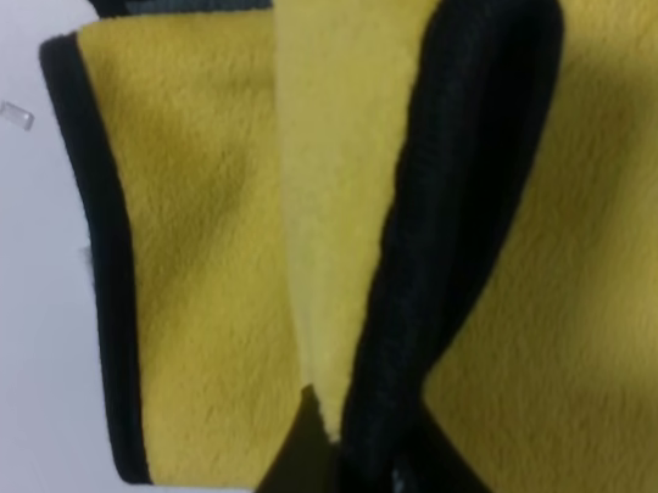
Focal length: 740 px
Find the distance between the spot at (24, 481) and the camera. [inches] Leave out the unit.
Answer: 10.0
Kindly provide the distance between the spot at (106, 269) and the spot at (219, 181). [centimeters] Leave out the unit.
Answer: 3.6
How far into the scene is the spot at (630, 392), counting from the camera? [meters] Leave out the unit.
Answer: 0.178
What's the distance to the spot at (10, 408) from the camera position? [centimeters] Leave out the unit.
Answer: 24.5
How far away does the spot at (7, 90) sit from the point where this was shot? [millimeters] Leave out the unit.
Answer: 212
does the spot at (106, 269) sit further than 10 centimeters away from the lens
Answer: Yes.
